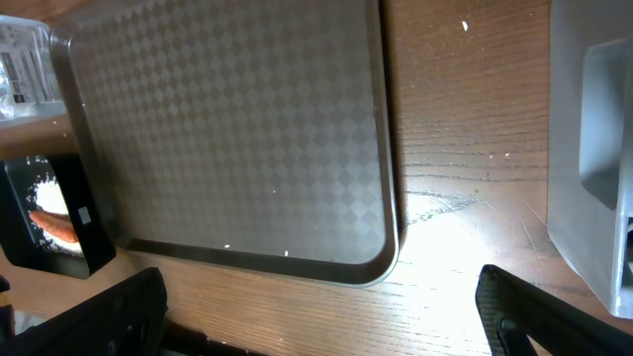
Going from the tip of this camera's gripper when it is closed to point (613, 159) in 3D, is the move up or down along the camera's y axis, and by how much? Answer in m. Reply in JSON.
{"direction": "up", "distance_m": 0.042}

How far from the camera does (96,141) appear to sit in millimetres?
418

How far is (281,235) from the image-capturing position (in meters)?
0.325

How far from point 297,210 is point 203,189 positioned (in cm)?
11.9

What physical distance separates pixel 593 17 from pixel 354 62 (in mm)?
140

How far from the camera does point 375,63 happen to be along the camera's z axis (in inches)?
9.37

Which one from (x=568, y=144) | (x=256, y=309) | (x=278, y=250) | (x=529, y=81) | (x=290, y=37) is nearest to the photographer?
(x=568, y=144)

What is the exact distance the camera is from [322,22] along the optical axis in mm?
248

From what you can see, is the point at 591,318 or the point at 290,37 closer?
the point at 591,318

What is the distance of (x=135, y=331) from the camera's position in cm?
8.3

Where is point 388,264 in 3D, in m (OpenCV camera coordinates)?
(0.063, 0.074, 0.270)

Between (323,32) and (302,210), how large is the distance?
15.6 centimetres

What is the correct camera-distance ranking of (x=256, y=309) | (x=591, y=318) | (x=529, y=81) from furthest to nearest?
(x=256, y=309) → (x=529, y=81) → (x=591, y=318)

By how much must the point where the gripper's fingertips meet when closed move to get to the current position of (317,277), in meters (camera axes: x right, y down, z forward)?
(0.004, 0.062, 0.214)

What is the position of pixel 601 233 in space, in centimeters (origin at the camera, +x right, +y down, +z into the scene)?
(12.5, 2.5, 13.7)

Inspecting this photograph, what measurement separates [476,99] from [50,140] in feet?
1.849

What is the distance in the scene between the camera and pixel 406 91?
0.237m

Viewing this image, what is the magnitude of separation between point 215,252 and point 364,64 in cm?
26.8

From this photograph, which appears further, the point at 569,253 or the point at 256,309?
the point at 256,309

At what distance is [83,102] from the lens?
40.7cm

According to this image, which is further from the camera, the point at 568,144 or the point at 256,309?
the point at 256,309

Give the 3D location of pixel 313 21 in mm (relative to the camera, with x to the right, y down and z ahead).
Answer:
(0, -122, 252)

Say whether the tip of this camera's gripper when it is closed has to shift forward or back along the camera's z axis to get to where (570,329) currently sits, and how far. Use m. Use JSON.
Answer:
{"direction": "back", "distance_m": 0.033}

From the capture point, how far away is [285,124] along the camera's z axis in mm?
288

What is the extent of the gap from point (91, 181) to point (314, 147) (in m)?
0.341

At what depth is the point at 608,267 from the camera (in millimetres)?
133

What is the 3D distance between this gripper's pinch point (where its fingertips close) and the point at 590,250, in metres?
0.144
